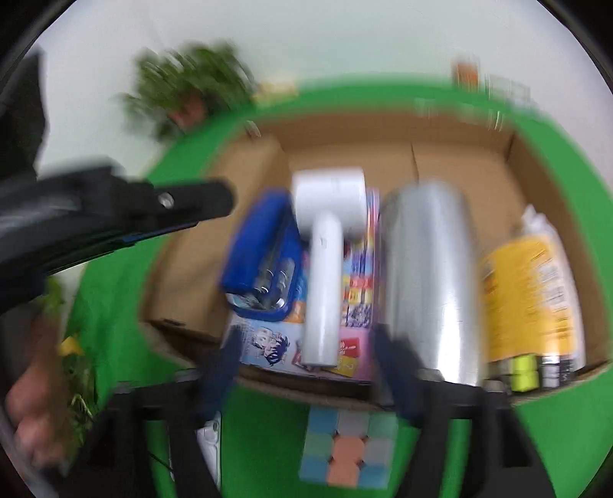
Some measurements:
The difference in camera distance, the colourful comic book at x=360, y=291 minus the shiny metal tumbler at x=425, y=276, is 4.6 centimetres.
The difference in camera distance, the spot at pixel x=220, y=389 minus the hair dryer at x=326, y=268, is -10.9 centimetres.
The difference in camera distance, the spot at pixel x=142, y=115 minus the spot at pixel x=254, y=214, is 35.8 centimetres.
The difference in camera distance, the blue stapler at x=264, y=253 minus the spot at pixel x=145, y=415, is 13.3 centimetres.
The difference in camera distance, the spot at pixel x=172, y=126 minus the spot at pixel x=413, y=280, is 57.3 centimetres.
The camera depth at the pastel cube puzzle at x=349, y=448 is 16.5 centimetres.
